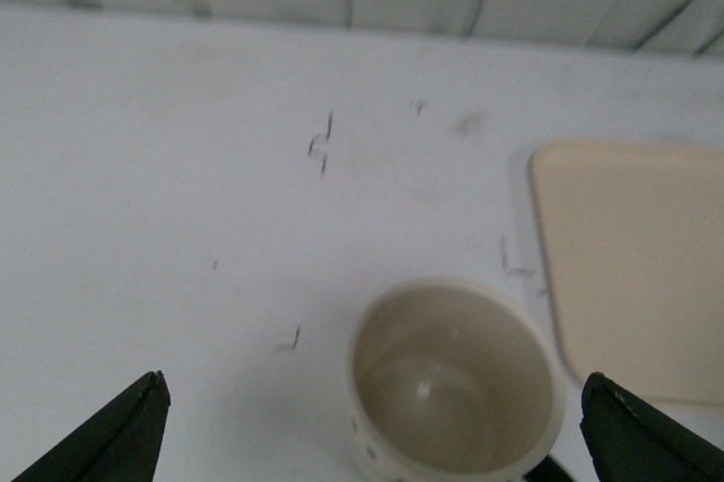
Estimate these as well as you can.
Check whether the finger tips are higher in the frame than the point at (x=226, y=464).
Yep.
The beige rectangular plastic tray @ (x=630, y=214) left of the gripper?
nope
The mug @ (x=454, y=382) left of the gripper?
nope
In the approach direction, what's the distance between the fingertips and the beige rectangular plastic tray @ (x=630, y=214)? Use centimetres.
Still 27.3 centimetres.
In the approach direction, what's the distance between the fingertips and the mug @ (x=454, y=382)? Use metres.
Close to 0.139 metres.
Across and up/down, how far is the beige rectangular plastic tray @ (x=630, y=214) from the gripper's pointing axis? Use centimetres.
Go 22.8 centimetres right and 8.5 centimetres down.
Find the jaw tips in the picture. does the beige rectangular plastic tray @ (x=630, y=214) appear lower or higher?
The beige rectangular plastic tray @ (x=630, y=214) is higher in the picture.
